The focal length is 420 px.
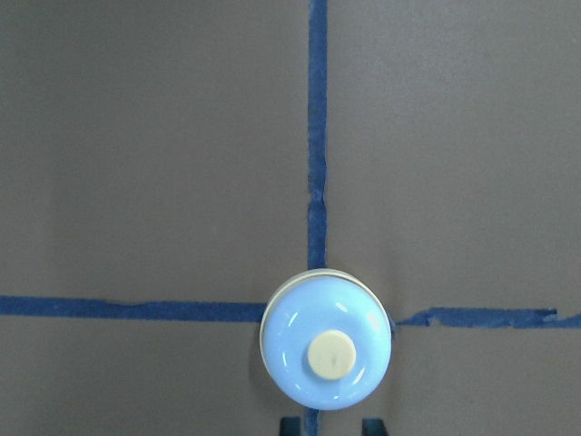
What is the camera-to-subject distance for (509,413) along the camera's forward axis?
218mm

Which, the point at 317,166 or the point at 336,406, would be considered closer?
the point at 336,406

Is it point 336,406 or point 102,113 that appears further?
point 102,113

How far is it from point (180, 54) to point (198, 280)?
122 mm

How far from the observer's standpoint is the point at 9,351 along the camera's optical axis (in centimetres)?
22.1

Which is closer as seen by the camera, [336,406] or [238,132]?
[336,406]

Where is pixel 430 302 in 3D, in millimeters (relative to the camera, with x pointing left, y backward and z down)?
(-74, -222, 45)

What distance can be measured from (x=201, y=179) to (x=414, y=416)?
0.549 ft

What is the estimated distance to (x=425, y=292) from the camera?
222mm

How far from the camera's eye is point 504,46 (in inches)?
9.01

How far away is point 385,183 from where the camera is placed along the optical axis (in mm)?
224

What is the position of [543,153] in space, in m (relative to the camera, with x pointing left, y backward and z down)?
(-0.137, -0.226, -0.034)

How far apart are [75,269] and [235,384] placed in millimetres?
105

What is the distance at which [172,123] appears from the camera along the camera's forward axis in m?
0.226

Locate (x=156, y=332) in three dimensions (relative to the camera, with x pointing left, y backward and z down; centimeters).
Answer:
(7.1, -22.0, 6.1)

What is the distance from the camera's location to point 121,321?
0.724ft

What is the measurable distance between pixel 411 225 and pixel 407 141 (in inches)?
1.79

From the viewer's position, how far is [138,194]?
22.4 centimetres

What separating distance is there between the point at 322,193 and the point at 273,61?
0.076 m

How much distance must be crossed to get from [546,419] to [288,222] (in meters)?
0.171

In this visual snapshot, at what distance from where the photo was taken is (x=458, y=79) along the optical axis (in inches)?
8.96
